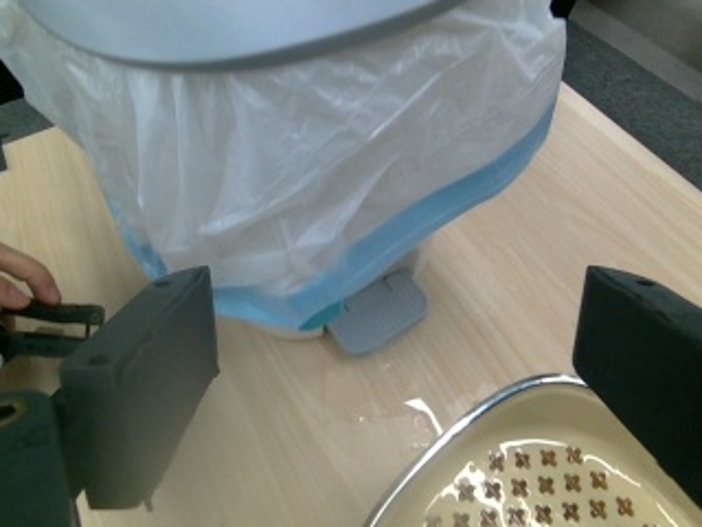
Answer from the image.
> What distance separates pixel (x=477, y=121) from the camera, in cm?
Somewhere near 18.0 cm.
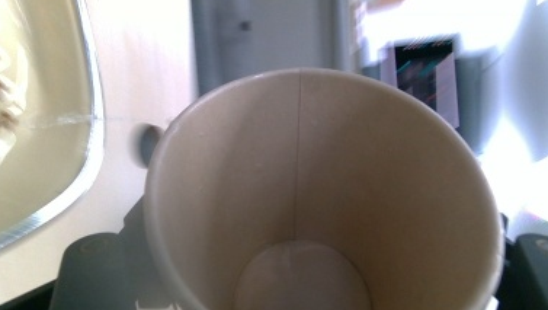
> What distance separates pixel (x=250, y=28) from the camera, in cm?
Somewhere near 155.2 cm.
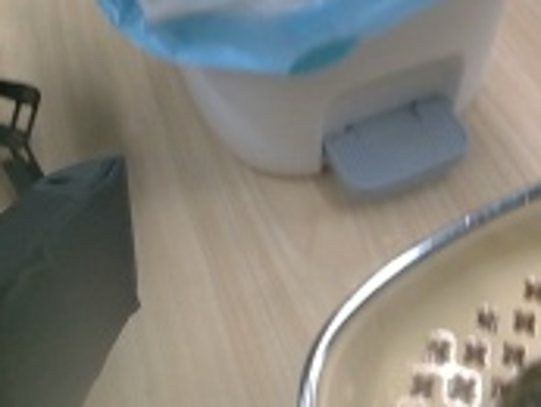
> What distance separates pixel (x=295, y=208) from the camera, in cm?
Somewhere near 35.2 cm.
